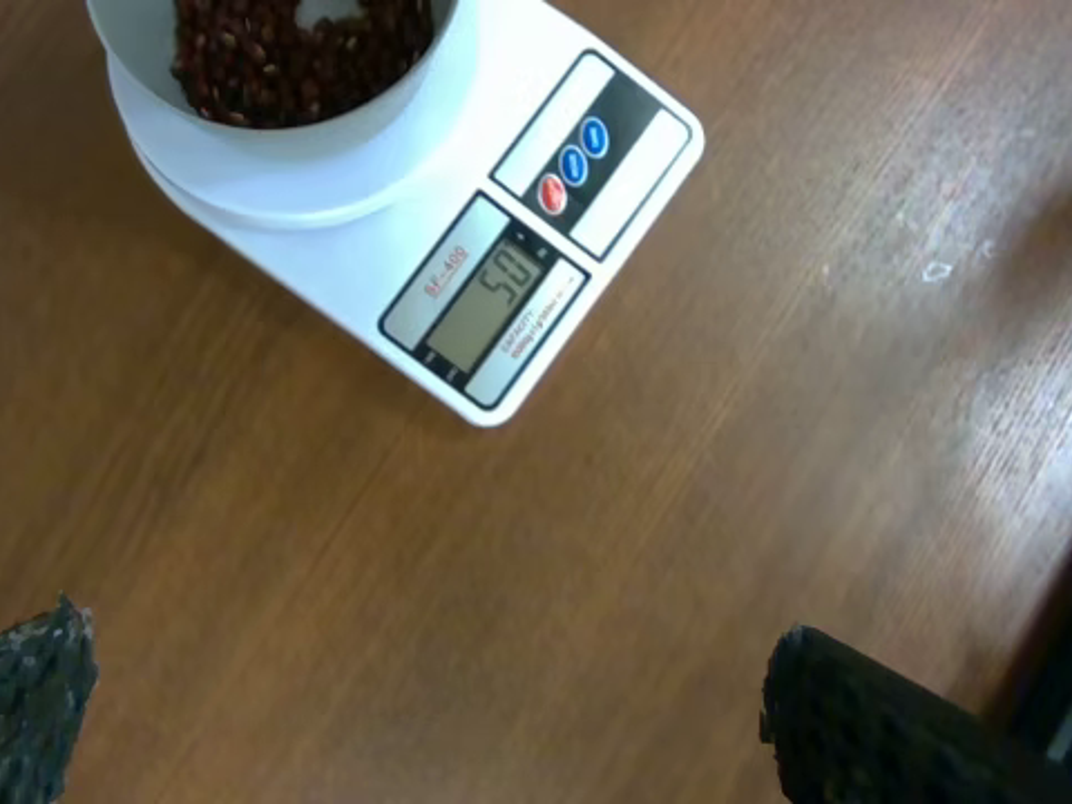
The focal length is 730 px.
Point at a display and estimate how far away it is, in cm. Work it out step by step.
Position in the image: (508, 278)
Opposite edges: (445, 359), (526, 252)
Size in pixels = sqrt((526 - 445)^2 + (359 - 252)^2) = 134 px
Actual size: about 5.3 cm
Depth = focal length * actual size / size in pixels = 730 * 5.3 / 134 = 28.9 cm
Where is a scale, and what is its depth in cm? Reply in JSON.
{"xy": [447, 222], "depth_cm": 28.0}
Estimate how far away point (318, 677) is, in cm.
28.4
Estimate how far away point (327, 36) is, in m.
0.256
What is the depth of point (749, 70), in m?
0.310
